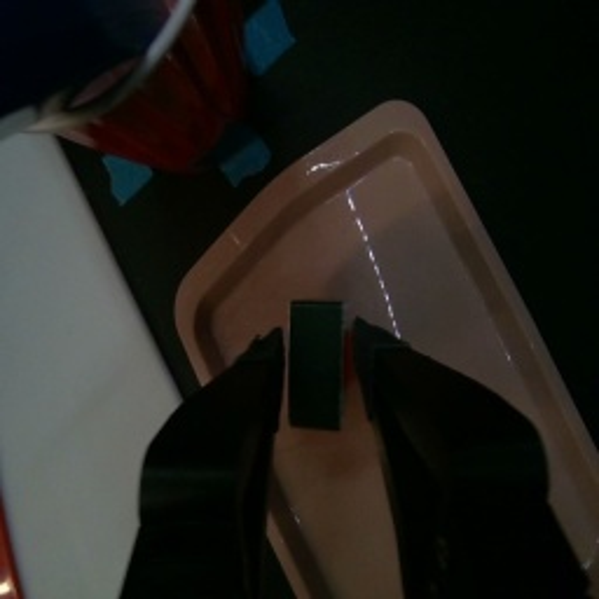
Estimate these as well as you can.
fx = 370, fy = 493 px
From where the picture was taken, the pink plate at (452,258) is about 0.181 m away.
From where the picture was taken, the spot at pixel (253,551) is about 0.097 m away.
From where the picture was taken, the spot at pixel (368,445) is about 0.181 m away.
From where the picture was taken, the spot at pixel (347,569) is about 0.180 m away.
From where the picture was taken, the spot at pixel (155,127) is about 0.122 m away.
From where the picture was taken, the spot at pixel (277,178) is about 0.180 m away.
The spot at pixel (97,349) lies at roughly 0.194 m from the camera.
